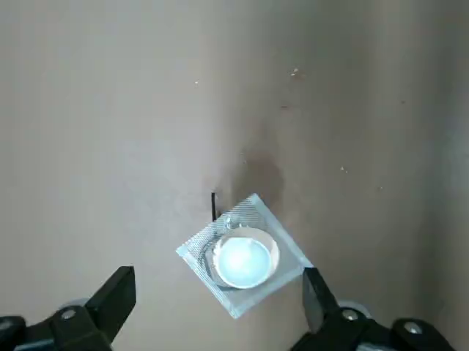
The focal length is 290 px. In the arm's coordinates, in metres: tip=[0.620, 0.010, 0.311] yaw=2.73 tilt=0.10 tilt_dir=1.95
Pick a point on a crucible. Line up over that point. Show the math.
Crucible: pixel (245, 261)
Where the gripper would land: (220, 173)
Offset right in the image ≈ 0.028 m
Offset up in the image ≈ -0.082 m
Image right, in the arm's axes = (cos(yaw), sin(yaw)) = (cos(2.73), sin(2.73)) = (-0.916, 0.400)
Image up, in the arm's axes = (-sin(yaw), cos(yaw)) = (-0.400, -0.916)
Move = offset right · image right + offset up · image up = 0.028 · (-0.916, 0.400) + (-0.082) · (-0.400, -0.916) = (0.007, 0.086) m
Goal = tip + move = (0.620, 0.010) + (0.007, 0.086) = (0.627, 0.096) m
Length of the move = √(0.007² + 0.086²) = 0.086 m
Already lined up (within 0.02 m)? 0.086 ≥ 0.02, so no
